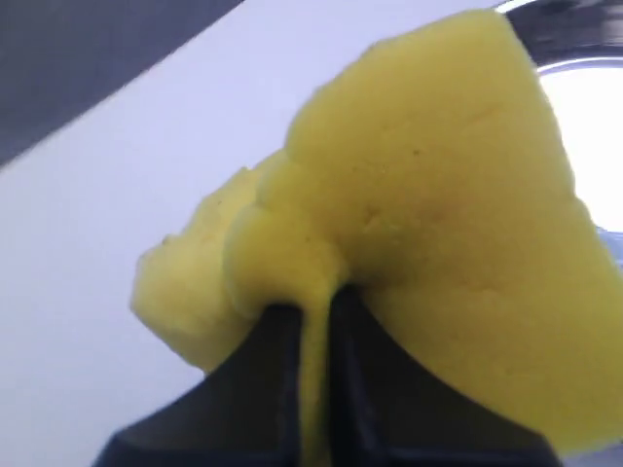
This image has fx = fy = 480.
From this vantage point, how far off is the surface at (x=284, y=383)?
7.2 centimetres

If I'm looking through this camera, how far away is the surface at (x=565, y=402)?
10.3 centimetres

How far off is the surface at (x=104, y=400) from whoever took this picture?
30.7 centimetres

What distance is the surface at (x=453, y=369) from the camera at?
10.7 centimetres

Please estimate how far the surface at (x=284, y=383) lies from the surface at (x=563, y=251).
6.6 centimetres

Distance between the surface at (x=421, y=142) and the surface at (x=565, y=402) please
6.3 centimetres

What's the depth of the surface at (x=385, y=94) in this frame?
10.3 centimetres

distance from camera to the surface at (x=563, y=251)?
10.1 centimetres

